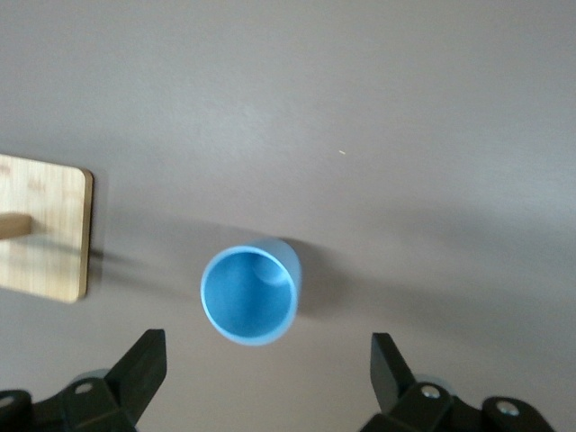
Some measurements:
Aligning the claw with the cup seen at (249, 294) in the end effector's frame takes 3 cm to the left and 3 cm down.
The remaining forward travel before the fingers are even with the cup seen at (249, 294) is 18 cm.
